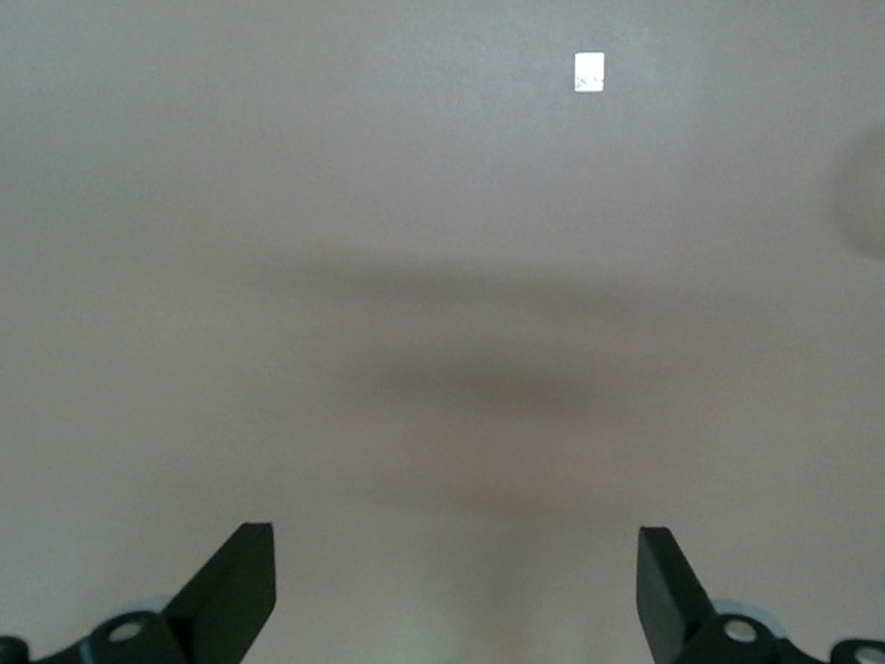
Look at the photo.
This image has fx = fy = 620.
1. In gripper coordinates, how is the small pale tag seen at (588,72) offset from the fingertips? In inches, please. Answer in a sentence.
It needs 3.4 in to the right, 8.9 in up and 14.7 in forward.
